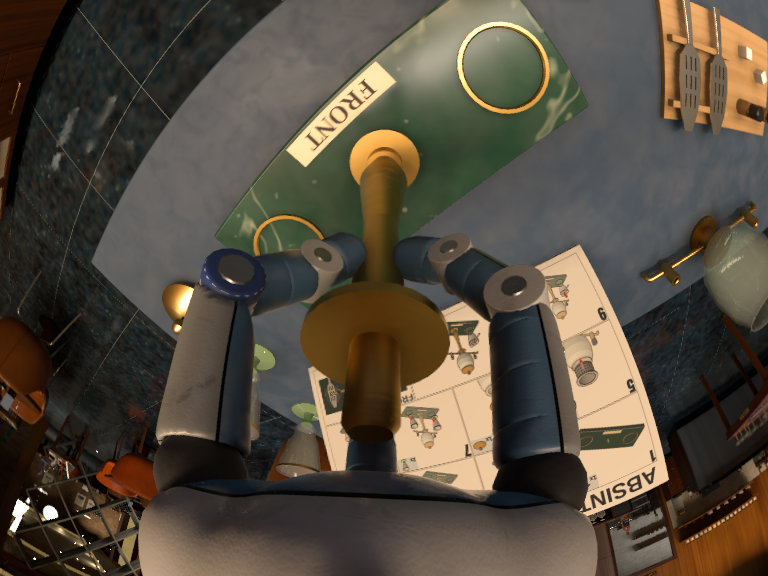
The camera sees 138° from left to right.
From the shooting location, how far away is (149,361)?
1843 millimetres

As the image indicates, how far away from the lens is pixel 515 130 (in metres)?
0.241

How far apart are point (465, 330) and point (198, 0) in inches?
50.14

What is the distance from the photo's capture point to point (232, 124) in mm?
257

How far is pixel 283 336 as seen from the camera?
439 millimetres

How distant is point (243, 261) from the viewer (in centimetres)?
7.9

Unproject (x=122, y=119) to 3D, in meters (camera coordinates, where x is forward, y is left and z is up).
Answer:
(0.854, 1.067, 0.687)

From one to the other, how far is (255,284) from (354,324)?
0.031 meters

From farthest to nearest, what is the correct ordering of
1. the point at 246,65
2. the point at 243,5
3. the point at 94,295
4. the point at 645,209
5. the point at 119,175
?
the point at 94,295 → the point at 119,175 → the point at 243,5 → the point at 645,209 → the point at 246,65

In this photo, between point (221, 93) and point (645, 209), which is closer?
point (221, 93)

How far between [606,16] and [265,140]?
0.361m

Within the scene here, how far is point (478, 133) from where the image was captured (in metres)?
0.246

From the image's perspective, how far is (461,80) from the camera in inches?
8.43

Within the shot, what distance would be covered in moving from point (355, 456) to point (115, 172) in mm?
1592

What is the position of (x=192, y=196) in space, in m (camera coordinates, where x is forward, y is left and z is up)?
(0.303, 0.215, 0.103)

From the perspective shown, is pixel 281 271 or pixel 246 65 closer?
pixel 281 271

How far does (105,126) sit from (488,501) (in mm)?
1622

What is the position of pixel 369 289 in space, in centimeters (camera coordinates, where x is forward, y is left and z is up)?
(8.5, 0.4, 0.0)

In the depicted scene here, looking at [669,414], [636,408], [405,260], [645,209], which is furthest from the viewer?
[669,414]

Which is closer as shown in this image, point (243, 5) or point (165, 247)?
point (165, 247)

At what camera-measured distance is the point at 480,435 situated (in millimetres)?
328

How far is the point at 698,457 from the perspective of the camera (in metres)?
2.185

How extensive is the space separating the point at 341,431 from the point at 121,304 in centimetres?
189.9
